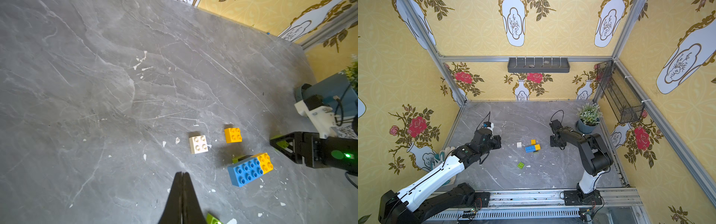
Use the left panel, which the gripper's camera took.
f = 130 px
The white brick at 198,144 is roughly 3.6 centimetres across.
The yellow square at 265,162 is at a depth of 25.3 centimetres.
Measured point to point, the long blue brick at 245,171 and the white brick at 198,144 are 9.6 centimetres apart.
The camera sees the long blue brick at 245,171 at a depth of 23.1 centimetres.
